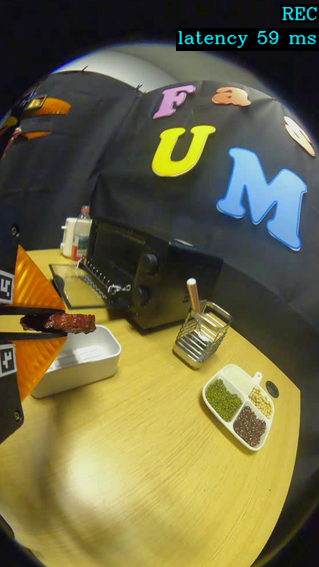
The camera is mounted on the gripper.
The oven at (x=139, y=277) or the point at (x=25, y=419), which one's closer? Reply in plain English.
The point at (x=25, y=419) is nearer the lens.

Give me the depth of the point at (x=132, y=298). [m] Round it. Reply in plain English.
0.36 m from the camera.

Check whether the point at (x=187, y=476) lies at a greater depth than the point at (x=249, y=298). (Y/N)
N.

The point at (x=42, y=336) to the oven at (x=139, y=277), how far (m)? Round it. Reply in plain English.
0.28 m

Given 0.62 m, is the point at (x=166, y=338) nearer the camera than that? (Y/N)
Y.

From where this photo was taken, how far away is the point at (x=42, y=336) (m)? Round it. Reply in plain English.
The camera is 0.09 m from the point at (x=42, y=336).

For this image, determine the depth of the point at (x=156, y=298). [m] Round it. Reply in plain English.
It's about 0.34 m away.

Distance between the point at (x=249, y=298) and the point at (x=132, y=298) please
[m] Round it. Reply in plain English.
~0.39 m

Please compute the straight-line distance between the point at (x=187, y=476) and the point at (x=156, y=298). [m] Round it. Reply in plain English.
My estimate is 0.29 m.

